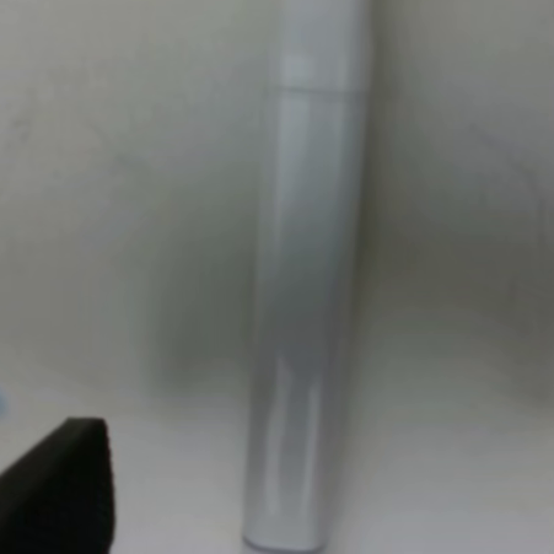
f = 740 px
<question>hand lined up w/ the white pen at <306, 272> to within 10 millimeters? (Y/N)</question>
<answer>N</answer>
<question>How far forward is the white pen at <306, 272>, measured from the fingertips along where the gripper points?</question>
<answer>24 millimeters or so.</answer>
